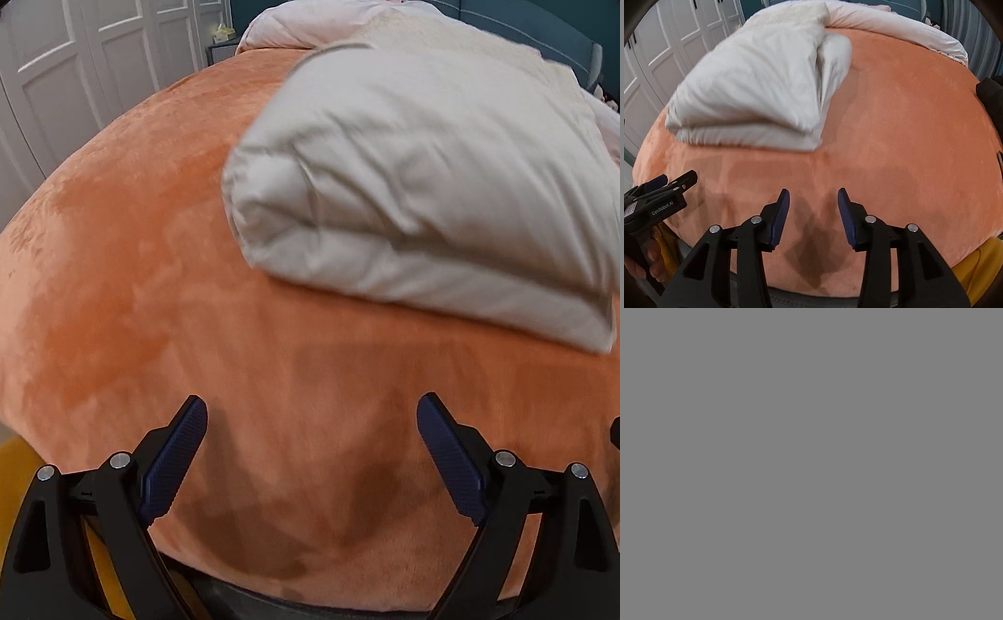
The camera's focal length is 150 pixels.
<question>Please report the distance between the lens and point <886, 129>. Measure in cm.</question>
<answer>16.4cm.</answer>
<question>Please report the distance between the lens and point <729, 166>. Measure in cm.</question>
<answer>15.4cm.</answer>
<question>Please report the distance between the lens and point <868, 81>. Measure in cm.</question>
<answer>23.5cm.</answer>
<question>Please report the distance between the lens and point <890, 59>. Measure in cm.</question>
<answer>33.4cm.</answer>
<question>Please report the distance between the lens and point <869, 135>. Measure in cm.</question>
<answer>16.0cm.</answer>
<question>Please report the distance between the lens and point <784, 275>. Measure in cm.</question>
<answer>11.0cm.</answer>
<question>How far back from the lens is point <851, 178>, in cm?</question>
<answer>Depth: 13.5cm.</answer>
